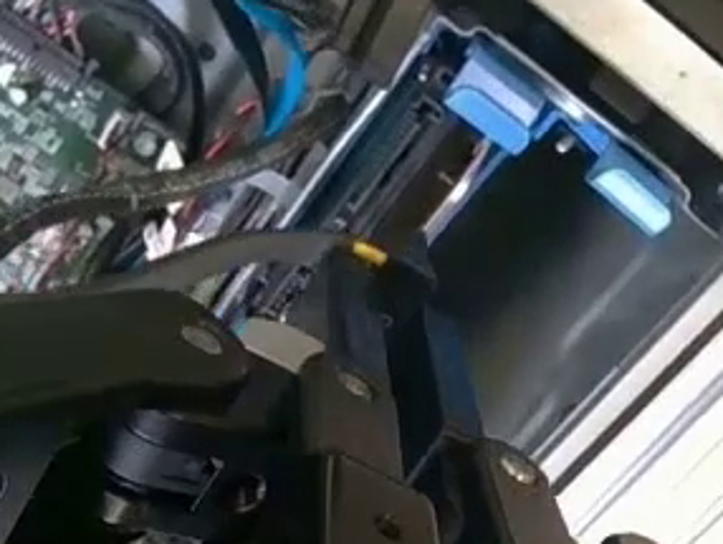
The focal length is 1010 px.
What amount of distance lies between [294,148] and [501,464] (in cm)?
10.0

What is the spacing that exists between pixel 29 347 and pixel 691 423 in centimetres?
33.4

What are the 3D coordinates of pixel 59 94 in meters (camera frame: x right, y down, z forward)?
(-0.095, -0.055, 0.317)

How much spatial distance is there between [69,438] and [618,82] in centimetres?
11.8

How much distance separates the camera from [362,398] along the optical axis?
0.120 metres

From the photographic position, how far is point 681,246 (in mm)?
202

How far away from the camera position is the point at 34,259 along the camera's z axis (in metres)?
0.334

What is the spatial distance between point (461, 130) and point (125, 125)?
160 millimetres

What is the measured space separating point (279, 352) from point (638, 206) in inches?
3.40

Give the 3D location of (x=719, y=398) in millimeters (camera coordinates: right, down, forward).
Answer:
(136, 48, 380)

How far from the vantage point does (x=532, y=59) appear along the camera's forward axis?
0.591 ft

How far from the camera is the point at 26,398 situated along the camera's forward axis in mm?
89

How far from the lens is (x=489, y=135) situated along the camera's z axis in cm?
18.0

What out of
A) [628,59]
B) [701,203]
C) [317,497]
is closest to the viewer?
[317,497]

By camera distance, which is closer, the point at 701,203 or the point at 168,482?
the point at 168,482

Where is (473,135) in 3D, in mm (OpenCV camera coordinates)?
(21, -25, 190)

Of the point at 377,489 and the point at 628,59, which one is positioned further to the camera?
the point at 628,59

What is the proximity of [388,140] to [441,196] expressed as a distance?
0.047 feet

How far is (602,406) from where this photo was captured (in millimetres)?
193

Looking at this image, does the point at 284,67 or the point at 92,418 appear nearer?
the point at 92,418

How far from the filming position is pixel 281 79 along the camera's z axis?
0.233 m

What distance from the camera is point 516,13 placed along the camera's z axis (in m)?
0.179

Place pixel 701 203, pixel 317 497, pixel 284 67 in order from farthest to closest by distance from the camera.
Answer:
pixel 284 67
pixel 701 203
pixel 317 497
